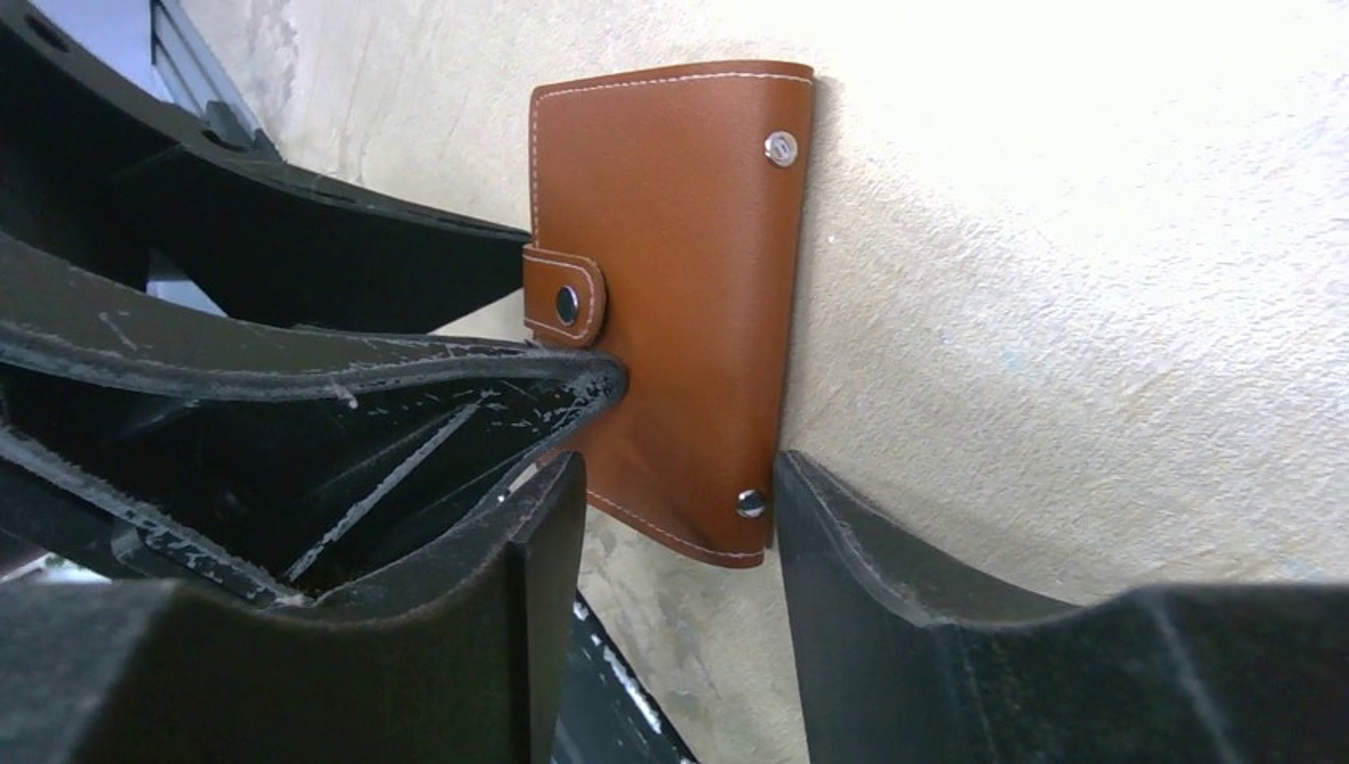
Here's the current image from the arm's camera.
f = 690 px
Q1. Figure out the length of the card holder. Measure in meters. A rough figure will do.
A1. roughly 0.10 m

